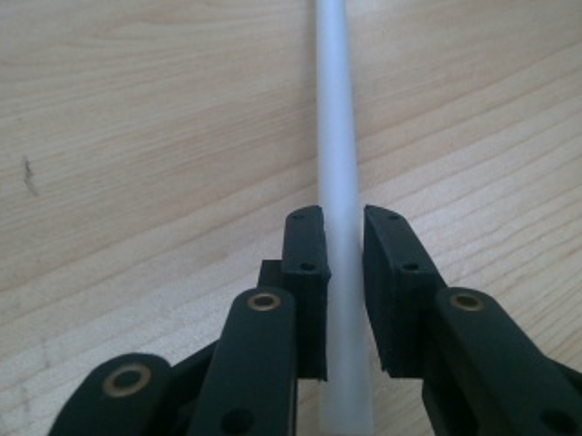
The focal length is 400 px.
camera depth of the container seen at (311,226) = No container in this image.
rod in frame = Yep.
